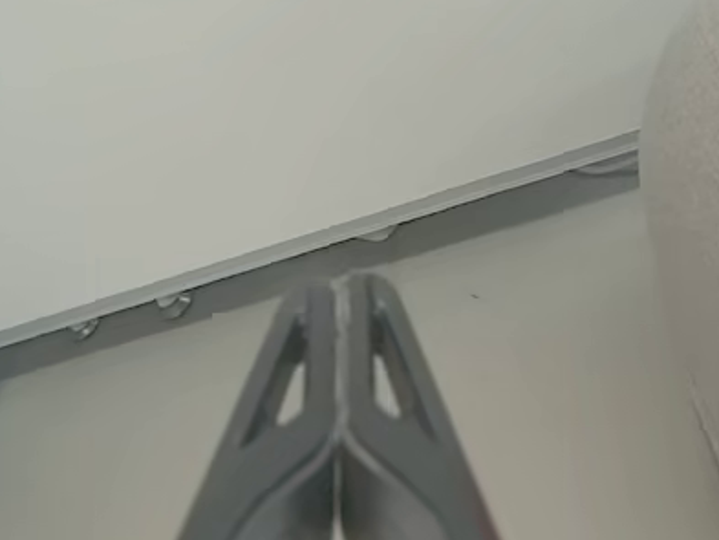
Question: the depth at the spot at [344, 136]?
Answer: 81.9 centimetres

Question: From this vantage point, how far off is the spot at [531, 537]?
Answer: 65.9 centimetres

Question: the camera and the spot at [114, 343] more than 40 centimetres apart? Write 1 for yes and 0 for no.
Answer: 1

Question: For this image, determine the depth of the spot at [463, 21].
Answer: 75.3 centimetres

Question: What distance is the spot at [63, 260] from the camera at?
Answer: 90.2 centimetres

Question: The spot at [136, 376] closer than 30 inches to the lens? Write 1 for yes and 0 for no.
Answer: 0

